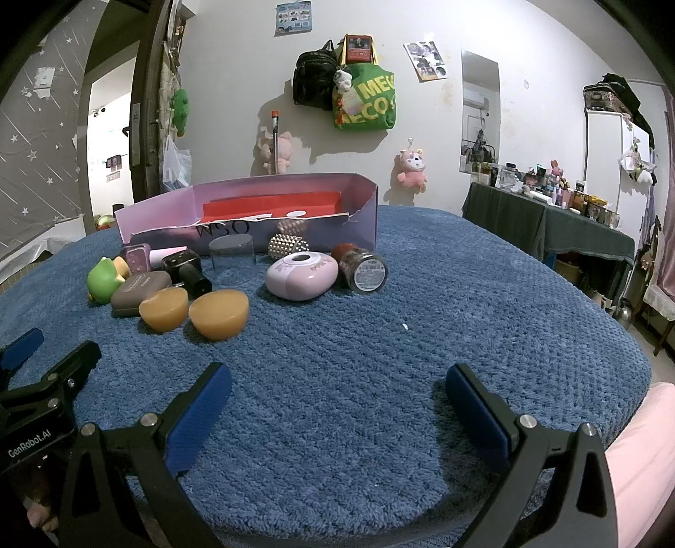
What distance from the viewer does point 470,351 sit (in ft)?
0.42

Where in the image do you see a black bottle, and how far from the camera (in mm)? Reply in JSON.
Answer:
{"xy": [190, 268], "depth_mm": 190}

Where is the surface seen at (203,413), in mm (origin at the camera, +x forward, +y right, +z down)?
(77, -49, 44)

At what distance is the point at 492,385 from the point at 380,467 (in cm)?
7.0

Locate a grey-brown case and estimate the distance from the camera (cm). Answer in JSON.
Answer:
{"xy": [137, 291], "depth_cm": 15.2}

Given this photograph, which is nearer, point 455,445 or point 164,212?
point 455,445

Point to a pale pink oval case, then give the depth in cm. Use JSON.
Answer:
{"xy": [302, 274], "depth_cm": 16.7}

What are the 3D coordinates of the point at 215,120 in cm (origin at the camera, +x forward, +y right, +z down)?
(114.0, -71.4, -100.3)

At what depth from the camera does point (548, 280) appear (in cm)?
21.2

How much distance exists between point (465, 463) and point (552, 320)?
148 mm

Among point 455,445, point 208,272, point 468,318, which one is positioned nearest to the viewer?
point 455,445

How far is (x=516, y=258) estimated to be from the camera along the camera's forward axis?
27.0 centimetres

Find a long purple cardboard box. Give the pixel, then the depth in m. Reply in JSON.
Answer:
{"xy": [363, 230], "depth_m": 0.252}

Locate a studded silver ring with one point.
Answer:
(289, 247)

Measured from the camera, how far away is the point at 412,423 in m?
0.09

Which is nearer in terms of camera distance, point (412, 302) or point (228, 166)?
point (412, 302)

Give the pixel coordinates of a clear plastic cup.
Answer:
(233, 253)

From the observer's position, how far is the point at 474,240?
12.73 inches

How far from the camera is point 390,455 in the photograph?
0.08 m

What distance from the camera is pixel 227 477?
0.07m

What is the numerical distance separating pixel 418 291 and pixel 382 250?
9.2 centimetres

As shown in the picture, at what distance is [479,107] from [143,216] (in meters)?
1.79

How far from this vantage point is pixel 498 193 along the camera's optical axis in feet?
3.60
